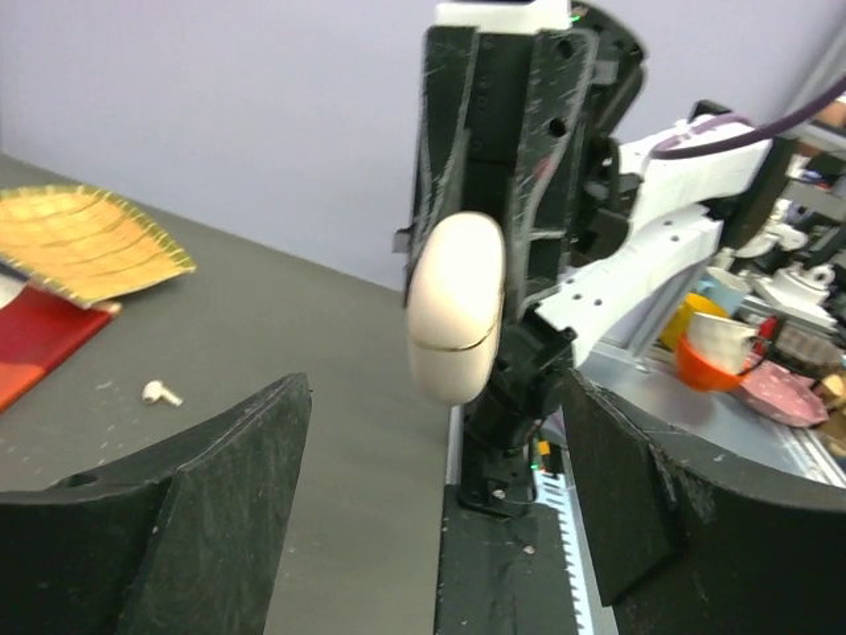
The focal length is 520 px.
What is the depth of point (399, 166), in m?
0.699
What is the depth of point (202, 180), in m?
0.736
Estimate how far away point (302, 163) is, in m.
0.710
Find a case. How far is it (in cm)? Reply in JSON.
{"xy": [456, 308], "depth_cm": 12.2}
